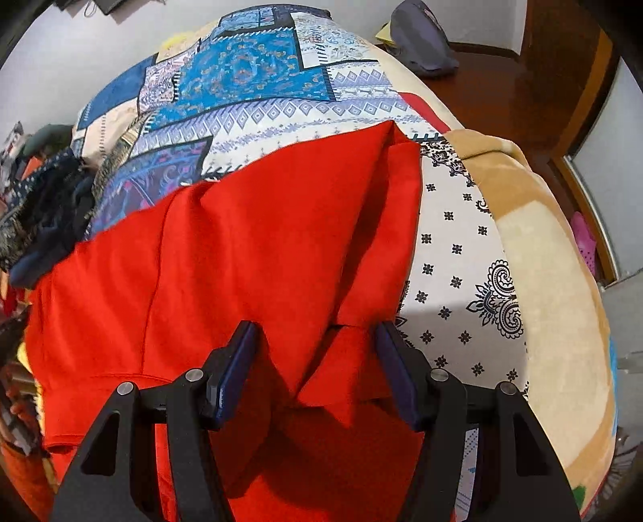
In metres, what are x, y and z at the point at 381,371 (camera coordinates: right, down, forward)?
(0.032, 0.049, 0.104)

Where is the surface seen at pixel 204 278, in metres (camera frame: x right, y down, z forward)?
(-0.056, 0.007, 0.119)

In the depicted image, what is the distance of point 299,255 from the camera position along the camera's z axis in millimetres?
115

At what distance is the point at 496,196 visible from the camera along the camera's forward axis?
0.133 m

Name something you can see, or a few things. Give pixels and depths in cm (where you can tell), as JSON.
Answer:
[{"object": "bedspread", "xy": [280, 80], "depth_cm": 29.0}, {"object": "grey bag", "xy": [418, 43]}, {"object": "tan blanket", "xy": [543, 249]}, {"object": "red garment", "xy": [242, 249], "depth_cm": 11.9}]

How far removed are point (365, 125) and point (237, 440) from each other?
0.246 meters

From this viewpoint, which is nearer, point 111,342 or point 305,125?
point 111,342

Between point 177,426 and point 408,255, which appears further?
point 408,255

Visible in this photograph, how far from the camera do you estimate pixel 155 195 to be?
8.22 inches

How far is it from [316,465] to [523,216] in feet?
0.625

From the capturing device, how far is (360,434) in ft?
0.297

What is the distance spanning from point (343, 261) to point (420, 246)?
0.057 meters

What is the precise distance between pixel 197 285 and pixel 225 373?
5.9 centimetres

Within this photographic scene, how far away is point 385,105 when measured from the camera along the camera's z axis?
0.736 ft

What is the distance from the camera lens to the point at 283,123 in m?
0.222

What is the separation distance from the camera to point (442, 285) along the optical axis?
0.422 ft

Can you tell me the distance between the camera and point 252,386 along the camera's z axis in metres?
0.099

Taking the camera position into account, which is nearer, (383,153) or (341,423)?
(341,423)
